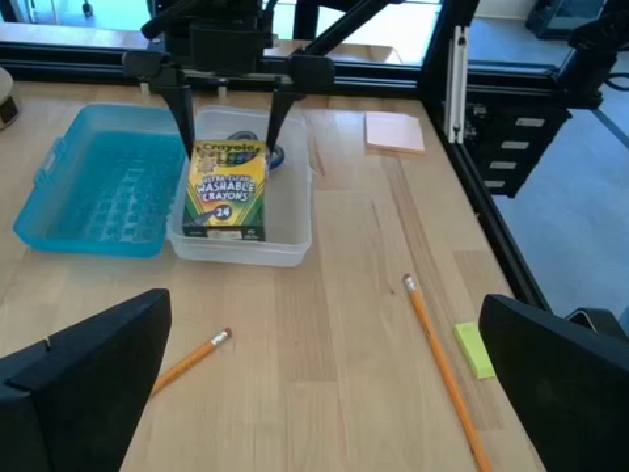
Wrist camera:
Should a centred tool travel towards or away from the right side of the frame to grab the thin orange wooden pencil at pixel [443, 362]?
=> towards
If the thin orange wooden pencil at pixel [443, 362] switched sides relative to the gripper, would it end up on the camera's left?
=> yes
